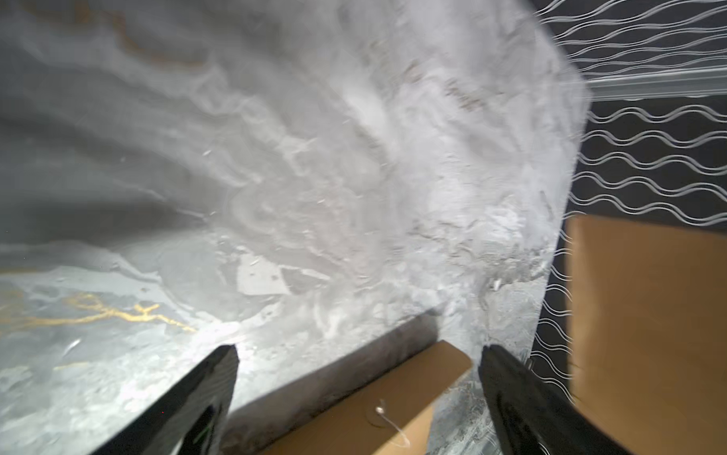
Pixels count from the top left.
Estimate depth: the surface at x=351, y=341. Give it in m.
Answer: 0.205 meters or so.
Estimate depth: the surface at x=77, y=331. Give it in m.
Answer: 0.100 meters or so.
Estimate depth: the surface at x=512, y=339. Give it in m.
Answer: 0.515 meters or so.
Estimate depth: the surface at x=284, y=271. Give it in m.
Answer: 0.151 meters or so.
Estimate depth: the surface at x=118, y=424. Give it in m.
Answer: 0.118 meters or so.
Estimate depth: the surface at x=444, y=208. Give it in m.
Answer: 0.245 meters or so.
